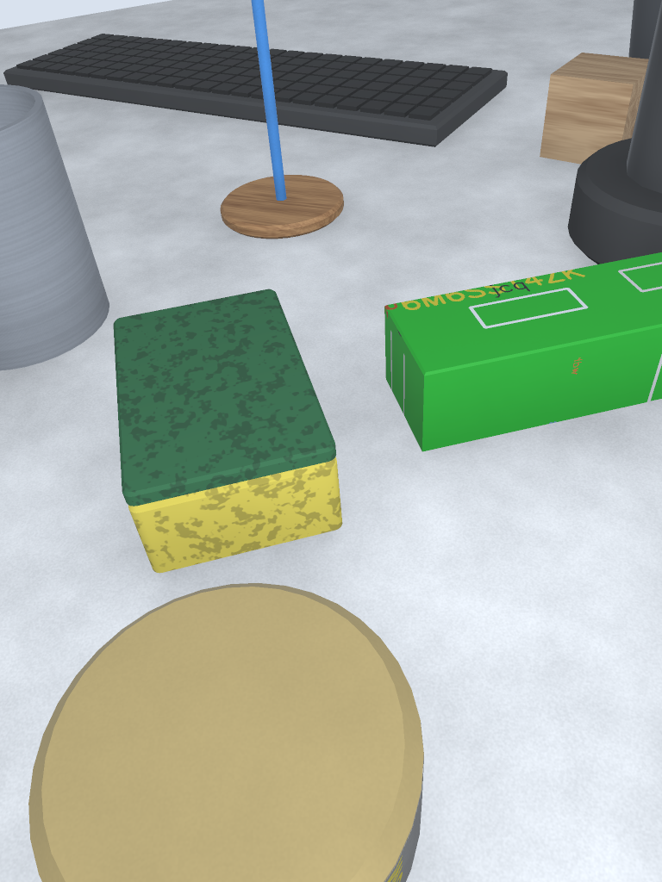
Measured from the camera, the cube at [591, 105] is 42 centimetres away.
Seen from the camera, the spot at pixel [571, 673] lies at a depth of 19 centimetres.
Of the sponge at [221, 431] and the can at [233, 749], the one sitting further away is the sponge.
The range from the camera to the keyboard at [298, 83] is 54 centimetres.
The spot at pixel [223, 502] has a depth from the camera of 21 centimetres.
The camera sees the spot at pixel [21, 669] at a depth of 21 centimetres.
